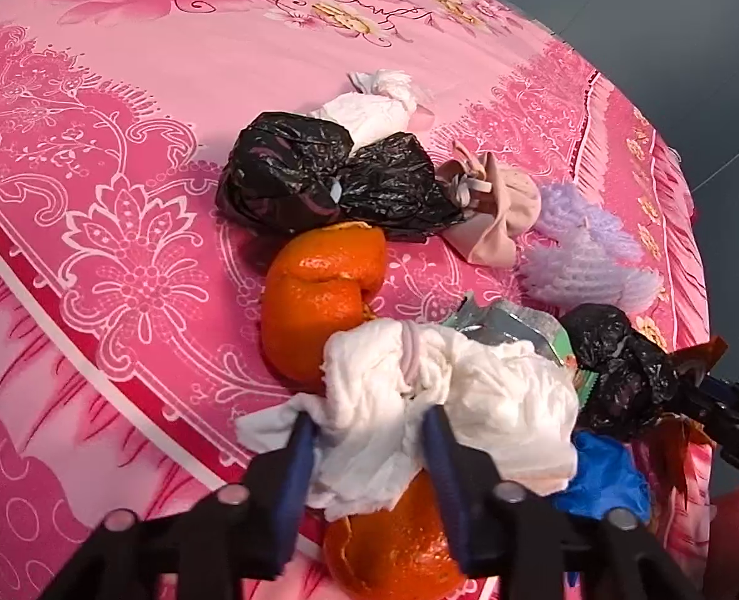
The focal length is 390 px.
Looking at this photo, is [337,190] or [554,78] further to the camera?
[554,78]

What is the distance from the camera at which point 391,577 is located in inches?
3.59

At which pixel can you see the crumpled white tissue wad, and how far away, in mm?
(432, 402), 113 mm

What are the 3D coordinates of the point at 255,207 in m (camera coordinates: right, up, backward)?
(-0.043, 0.036, -0.139)

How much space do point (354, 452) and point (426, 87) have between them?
13.13 inches

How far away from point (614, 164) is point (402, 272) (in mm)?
463

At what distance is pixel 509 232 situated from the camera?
8.77 inches

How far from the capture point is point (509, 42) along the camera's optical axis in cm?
54.2

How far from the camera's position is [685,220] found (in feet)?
1.756

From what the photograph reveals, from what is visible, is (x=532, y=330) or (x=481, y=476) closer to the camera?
(x=481, y=476)

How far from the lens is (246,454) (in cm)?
12.0

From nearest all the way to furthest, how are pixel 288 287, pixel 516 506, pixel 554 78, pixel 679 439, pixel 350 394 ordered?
pixel 516 506 < pixel 350 394 < pixel 288 287 < pixel 679 439 < pixel 554 78

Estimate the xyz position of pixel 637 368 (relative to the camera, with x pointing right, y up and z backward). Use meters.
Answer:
(0.139, -0.033, -0.162)

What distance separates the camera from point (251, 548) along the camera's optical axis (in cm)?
6.3

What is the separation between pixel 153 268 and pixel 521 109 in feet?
1.415

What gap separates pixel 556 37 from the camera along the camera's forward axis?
109.4cm

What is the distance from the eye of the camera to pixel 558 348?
0.474 ft

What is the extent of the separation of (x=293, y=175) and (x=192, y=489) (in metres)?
0.116
